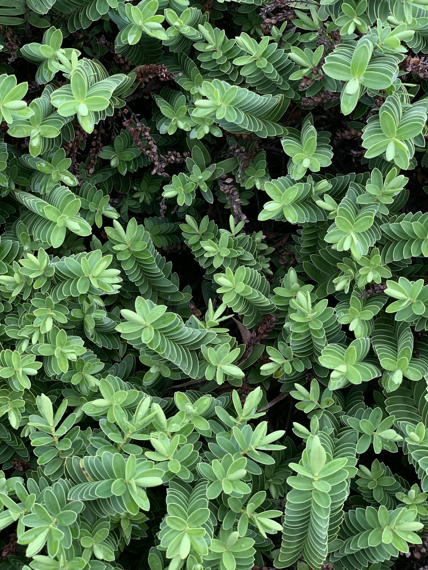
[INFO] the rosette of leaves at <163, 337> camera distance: 54.6cm
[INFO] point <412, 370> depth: 54.0cm
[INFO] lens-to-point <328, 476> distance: 50.3cm
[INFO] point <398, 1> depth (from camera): 54.5cm
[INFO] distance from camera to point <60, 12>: 62.7cm
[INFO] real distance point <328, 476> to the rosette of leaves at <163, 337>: 14.6cm
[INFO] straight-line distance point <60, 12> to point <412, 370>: 39.1cm
